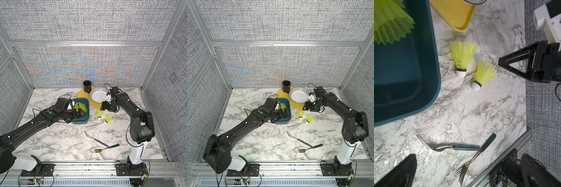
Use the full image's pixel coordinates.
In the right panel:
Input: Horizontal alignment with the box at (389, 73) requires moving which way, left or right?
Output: Looks like left.
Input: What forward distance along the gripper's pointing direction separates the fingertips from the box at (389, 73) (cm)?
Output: Around 12.2cm forward.
